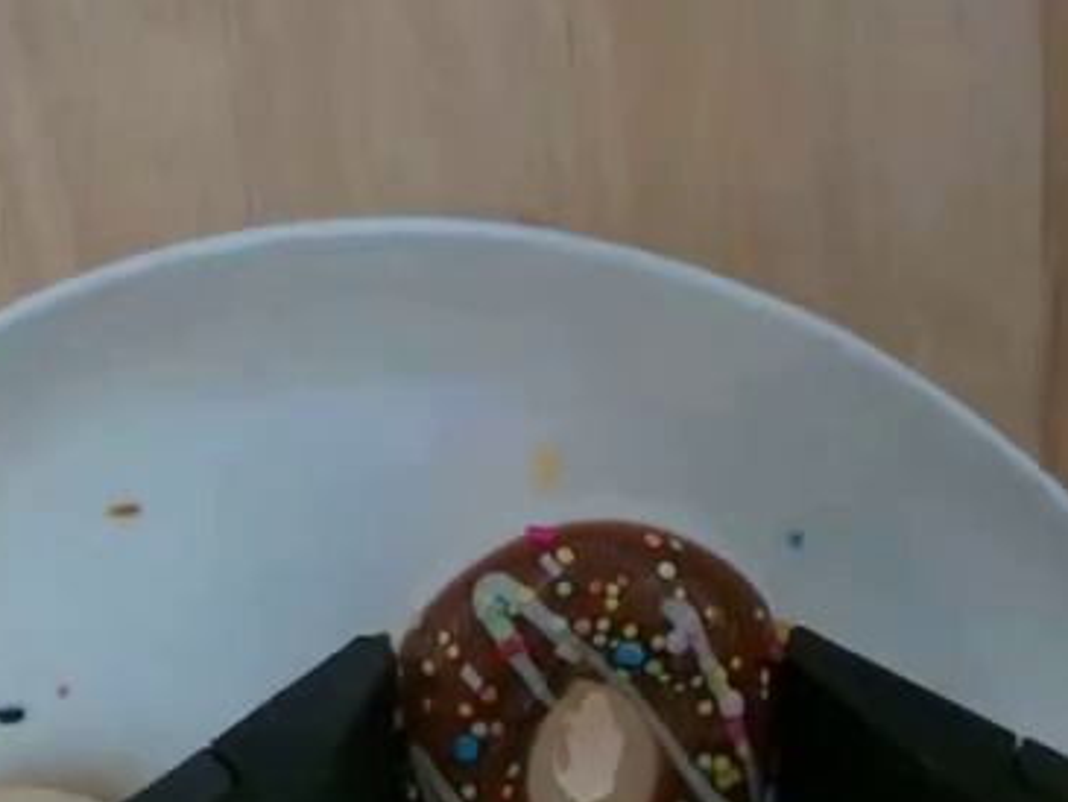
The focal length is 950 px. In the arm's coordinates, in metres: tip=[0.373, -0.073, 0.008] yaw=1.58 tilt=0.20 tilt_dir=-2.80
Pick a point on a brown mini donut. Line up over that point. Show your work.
Brown mini donut: pixel (586, 756)
Where the gripper would land: (572, 651)
Gap right in the image ≈ 0.001 m
Gap up in the image ≈ -0.003 m
Image right, in the arm's axes = (cos(yaw), sin(yaw)) = (cos(1.58), sin(1.58)) = (-0.009, 1.000)
Image up, in the arm's axes = (-sin(yaw), cos(yaw)) = (-1.000, -0.009)
Move = gap right × image right + gap up × image up = 0.001 × (-0.009, 1.000) + (-0.003) × (-1.000, -0.009) = (0.003, 0.001) m
Goal = tip + move = (0.373, -0.073) + (0.003, 0.001) = (0.376, -0.072) m
Distance to move = √(0.003² + 0.001²) = 0.003 m
Lined up before moving (within 0.02 m)? 0.003 < 0.02, so yes
